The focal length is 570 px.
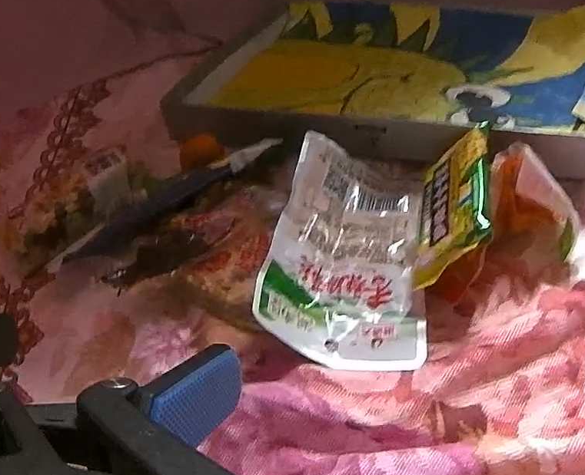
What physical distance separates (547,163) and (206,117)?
10.12 inches

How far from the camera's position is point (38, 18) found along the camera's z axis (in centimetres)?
60.7

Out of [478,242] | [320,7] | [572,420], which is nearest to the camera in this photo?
[572,420]

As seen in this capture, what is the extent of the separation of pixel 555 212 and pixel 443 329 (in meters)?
0.092

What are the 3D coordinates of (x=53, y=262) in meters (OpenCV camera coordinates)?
(-0.168, 0.019, 0.377)

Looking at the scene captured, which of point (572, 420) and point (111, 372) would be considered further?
point (111, 372)

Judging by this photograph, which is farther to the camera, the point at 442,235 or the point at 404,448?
the point at 442,235

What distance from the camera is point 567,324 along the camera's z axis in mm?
275

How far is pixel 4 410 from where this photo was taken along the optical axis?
83 mm

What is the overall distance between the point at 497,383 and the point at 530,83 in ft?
0.998

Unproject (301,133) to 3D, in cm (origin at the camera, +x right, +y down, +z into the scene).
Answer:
(0.6, -7.4, 41.2)

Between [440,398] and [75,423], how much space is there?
0.673 feet

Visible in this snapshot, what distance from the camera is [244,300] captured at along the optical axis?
0.312 metres

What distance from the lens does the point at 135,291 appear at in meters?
0.343

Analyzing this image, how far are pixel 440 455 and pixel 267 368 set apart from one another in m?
0.098

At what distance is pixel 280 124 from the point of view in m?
0.416

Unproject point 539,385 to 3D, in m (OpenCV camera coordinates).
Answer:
(0.120, 0.076, 0.261)

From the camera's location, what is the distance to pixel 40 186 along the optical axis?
447 mm

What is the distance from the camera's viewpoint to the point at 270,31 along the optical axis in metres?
0.593

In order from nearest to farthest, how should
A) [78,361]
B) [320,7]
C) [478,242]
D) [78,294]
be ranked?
1. [478,242]
2. [78,361]
3. [78,294]
4. [320,7]

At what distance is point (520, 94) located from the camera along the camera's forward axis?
445 mm

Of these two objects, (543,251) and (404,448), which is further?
(543,251)

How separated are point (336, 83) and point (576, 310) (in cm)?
31.0
